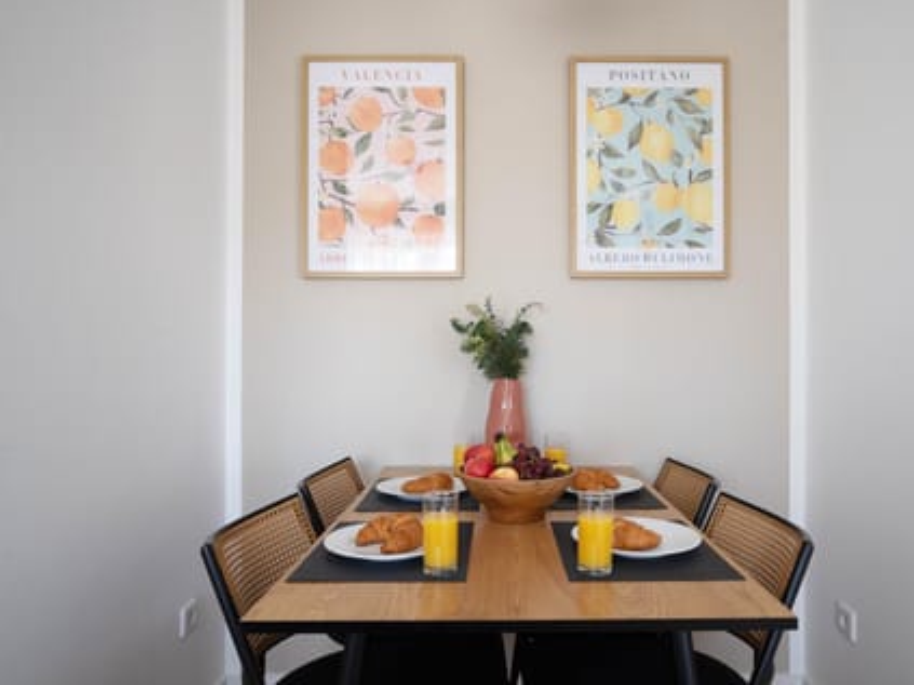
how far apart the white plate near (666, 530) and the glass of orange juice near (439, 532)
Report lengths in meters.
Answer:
0.47 m
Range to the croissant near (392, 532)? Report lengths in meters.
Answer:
1.29 m
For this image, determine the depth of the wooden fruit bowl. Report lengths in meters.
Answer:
1.44 m
